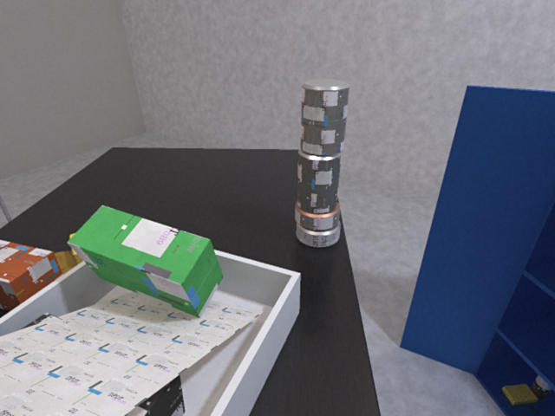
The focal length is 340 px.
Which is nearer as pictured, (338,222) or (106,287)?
(106,287)

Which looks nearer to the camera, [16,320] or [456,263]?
[16,320]

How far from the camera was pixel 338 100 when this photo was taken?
1.687 ft

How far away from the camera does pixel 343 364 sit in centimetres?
43.1

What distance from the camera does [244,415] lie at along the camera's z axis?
36.4 centimetres

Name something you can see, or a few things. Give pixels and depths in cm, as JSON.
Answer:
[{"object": "can", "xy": [323, 116], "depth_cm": 52.2}, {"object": "box", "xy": [150, 259], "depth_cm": 38.8}]

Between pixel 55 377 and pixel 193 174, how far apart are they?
69.0cm

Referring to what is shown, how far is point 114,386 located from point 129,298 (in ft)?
0.733

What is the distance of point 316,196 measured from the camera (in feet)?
1.941

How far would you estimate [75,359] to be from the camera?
0.322m

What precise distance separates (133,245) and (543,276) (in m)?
1.251

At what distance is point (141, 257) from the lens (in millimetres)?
391

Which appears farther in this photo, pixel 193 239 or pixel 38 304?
pixel 38 304

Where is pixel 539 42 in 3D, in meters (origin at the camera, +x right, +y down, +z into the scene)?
(1.552, -0.977, 2.011)

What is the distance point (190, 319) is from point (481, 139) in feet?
3.252

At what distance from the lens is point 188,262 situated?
0.383m

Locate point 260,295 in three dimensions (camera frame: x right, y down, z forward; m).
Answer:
(-0.025, 0.131, 0.508)

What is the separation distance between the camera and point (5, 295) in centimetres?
49.1
